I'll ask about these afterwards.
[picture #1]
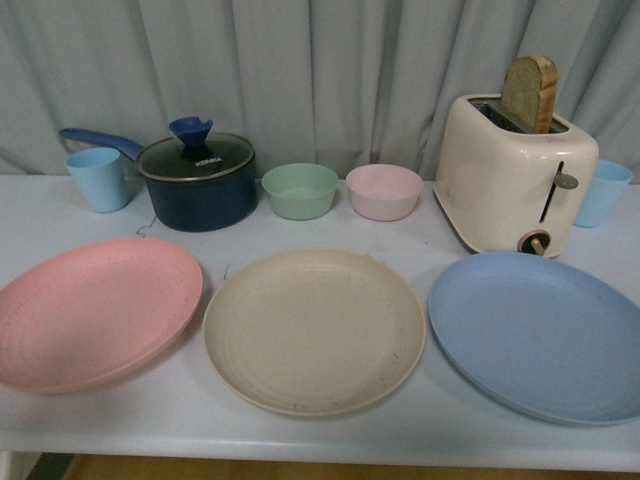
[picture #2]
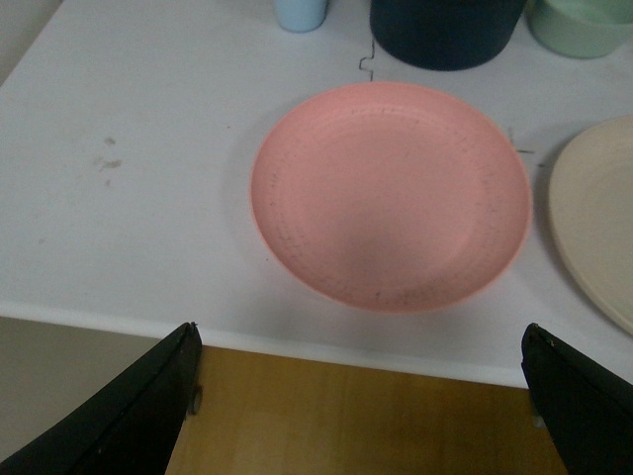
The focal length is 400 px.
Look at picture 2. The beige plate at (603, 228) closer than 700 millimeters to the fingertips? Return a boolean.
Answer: true
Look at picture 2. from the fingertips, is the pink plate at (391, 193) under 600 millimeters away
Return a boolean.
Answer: true
